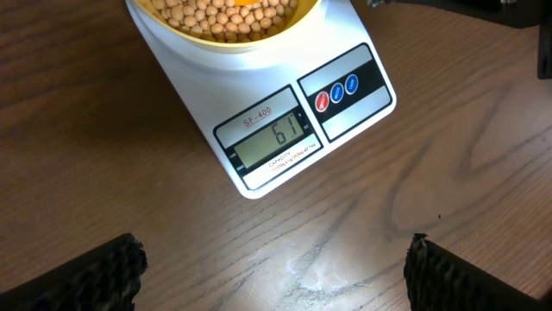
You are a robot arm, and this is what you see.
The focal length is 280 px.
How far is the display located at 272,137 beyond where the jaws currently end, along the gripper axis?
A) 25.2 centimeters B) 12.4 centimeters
B
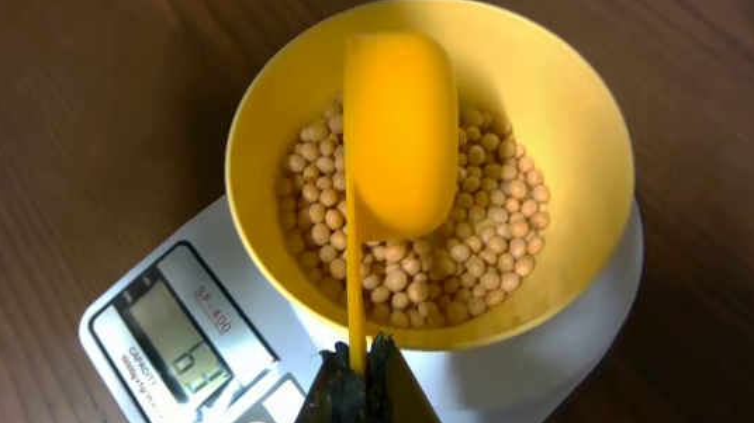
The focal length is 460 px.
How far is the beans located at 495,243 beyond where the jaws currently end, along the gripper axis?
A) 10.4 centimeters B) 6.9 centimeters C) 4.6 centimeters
B
